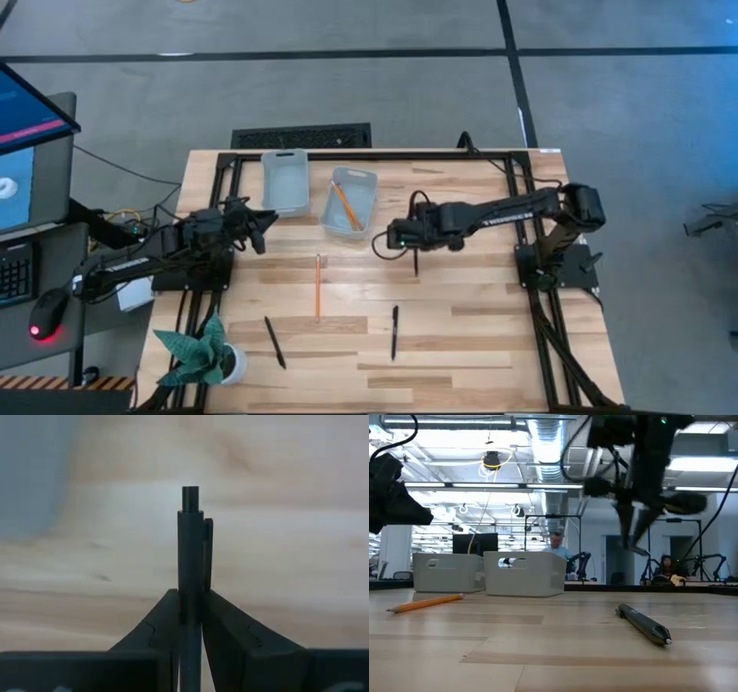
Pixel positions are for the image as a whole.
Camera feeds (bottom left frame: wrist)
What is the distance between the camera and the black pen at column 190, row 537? 3.8 inches.
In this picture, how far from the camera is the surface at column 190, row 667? 4.4 inches.
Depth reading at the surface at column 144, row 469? 8.0 inches.
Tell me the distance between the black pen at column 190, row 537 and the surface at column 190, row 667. 2.3 inches.
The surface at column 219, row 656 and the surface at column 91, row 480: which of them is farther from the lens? The surface at column 91, row 480.
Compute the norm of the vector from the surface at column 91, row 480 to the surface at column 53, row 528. 2.2 inches.
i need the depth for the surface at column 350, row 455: 7.3 inches.
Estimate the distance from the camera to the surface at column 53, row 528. 8.4 inches.
